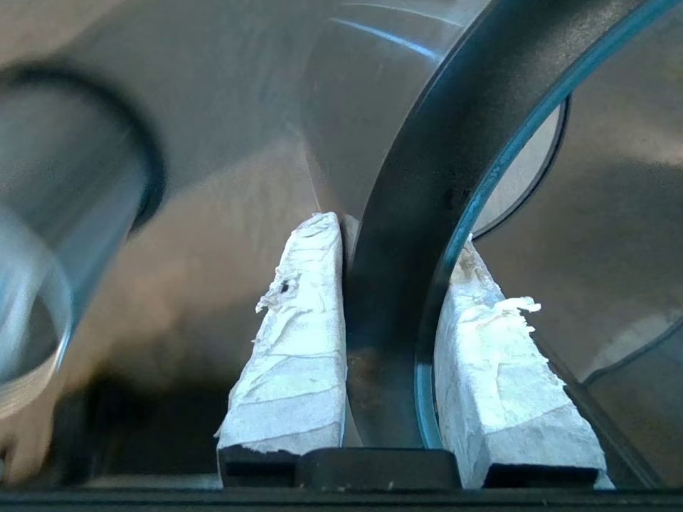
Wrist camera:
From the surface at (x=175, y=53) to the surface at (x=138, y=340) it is 0.41 meters.
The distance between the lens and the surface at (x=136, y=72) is 0.54 meters.
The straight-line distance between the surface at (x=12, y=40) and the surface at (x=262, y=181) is 0.31 meters.
